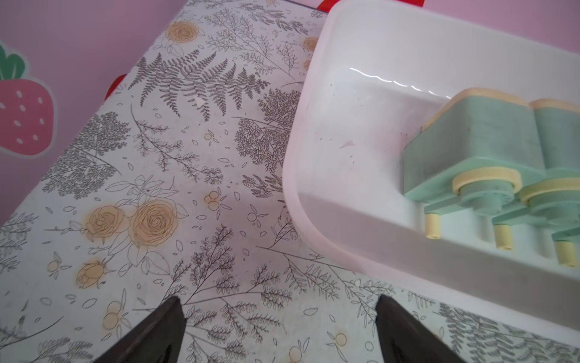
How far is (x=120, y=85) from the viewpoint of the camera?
0.237 metres

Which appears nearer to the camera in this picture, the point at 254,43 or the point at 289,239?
the point at 289,239

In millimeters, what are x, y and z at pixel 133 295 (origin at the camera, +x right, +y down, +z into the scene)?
(-117, 79, 159)

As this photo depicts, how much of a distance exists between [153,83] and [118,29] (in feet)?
0.207

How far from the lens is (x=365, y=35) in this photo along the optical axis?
0.739ft

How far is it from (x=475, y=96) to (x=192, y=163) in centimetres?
24.4

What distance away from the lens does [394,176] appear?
0.209 m

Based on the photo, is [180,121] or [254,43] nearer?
[180,121]

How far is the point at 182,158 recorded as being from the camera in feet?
0.672

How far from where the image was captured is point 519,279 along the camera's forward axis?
18.0 cm

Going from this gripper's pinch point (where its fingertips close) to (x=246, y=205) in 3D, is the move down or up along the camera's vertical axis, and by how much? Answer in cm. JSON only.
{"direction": "up", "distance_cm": 3.5}

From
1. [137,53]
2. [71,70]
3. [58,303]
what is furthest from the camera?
[137,53]

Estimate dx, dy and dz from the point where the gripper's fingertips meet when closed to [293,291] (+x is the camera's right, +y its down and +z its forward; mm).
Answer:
(9, 29, 71)

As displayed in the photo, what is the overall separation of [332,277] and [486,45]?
10.61 inches

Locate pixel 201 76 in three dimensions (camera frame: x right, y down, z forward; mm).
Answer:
(-100, -128, 248)

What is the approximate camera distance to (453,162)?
14.6cm

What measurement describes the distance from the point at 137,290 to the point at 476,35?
1.254 ft

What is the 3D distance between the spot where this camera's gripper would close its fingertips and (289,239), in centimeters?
8.7

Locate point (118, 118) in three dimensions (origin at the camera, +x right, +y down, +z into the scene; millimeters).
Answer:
(-178, -71, 219)

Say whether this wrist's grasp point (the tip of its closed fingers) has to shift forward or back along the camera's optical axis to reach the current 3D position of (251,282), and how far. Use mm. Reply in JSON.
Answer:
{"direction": "forward", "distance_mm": 72}

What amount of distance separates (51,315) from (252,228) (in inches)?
6.26

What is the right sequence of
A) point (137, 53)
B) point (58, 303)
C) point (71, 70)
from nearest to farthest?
point (58, 303) → point (71, 70) → point (137, 53)

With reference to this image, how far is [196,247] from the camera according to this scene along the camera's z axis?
0.175m

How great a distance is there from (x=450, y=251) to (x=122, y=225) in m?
0.296

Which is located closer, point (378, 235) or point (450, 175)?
point (450, 175)

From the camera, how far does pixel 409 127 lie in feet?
0.762

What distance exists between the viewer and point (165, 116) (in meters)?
0.223
